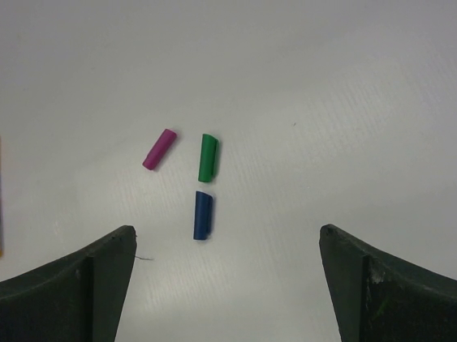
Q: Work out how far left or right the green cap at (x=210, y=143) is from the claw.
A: About 1.5 cm to the left, I think.
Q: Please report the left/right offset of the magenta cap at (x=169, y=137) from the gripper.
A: For the magenta cap at (x=169, y=137): 5.3 cm to the left.
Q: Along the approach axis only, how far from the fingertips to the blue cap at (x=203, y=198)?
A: 8.8 cm more.
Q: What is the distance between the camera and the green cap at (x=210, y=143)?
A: Maybe 27.5 cm.
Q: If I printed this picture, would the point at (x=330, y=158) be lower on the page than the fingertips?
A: No.
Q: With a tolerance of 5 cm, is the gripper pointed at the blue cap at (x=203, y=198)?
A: no
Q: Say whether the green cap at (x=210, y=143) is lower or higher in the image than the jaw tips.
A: In the image, the green cap at (x=210, y=143) appears higher than the jaw tips.
